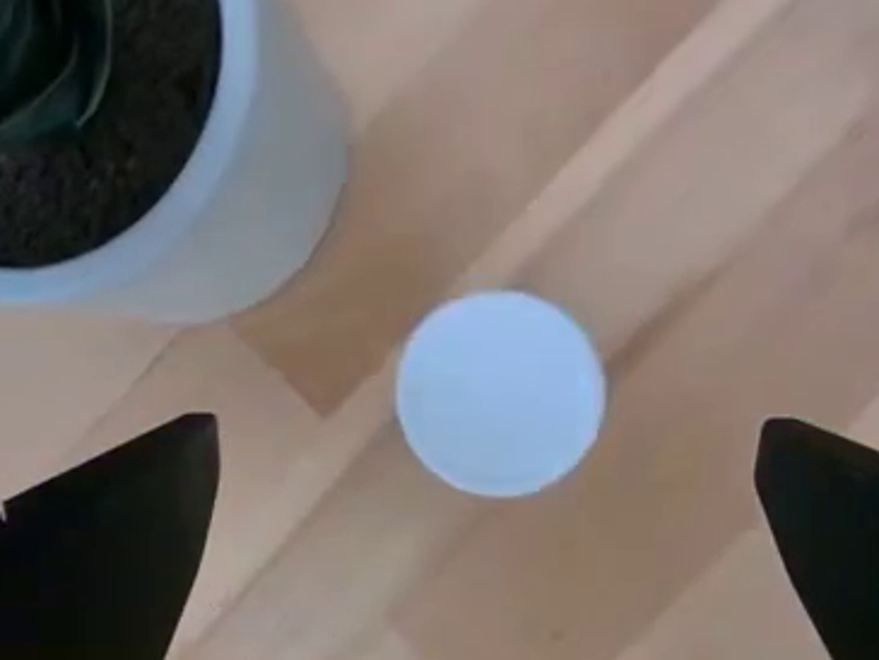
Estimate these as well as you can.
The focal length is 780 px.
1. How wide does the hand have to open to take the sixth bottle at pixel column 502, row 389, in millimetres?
approx. 36 mm
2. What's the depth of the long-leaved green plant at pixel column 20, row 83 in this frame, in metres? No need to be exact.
approx. 0.12 m
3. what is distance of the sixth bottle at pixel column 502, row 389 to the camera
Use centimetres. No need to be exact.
approx. 14 cm
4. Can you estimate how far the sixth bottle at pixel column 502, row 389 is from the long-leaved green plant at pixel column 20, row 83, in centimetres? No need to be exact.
approx. 9 cm
